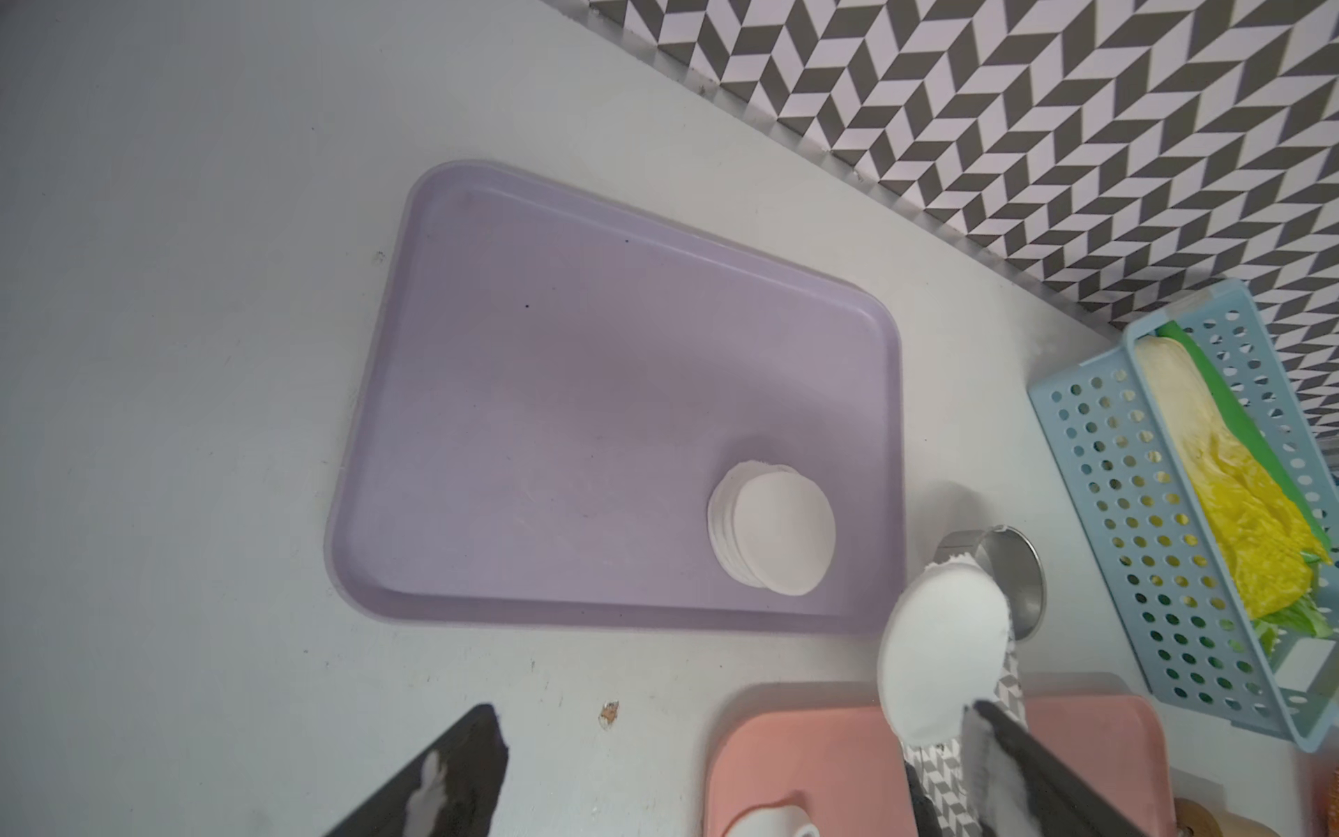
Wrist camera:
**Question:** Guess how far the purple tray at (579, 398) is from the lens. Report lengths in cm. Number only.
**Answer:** 28.1

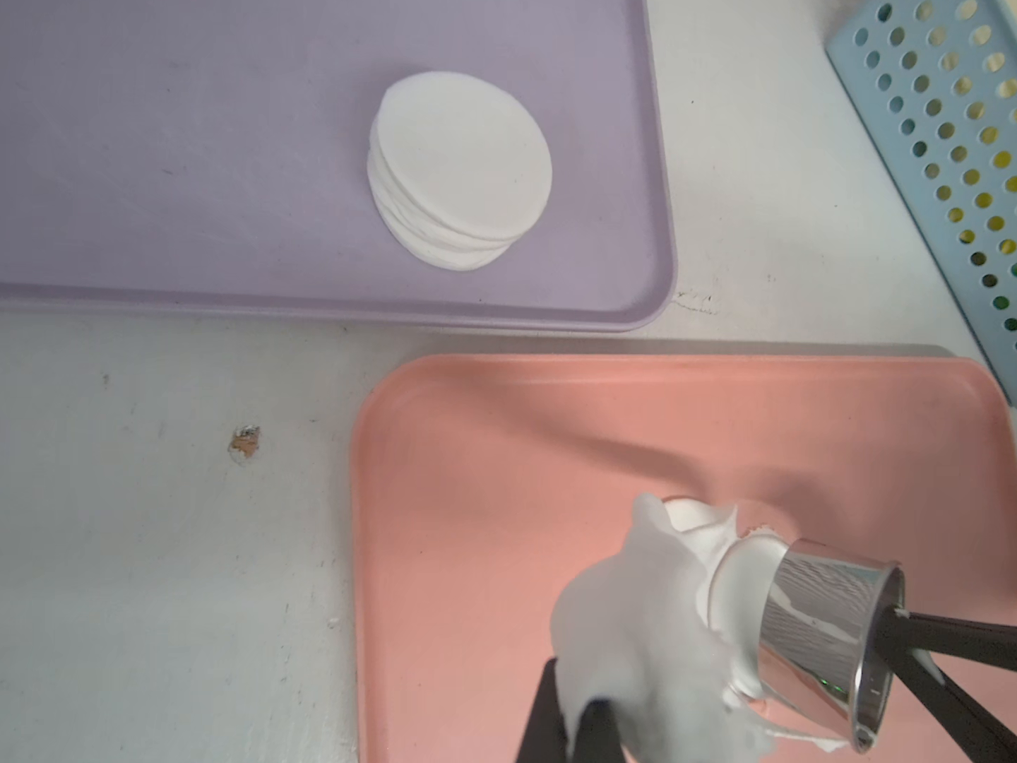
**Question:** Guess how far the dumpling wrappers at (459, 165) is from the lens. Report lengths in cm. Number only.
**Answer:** 18.4

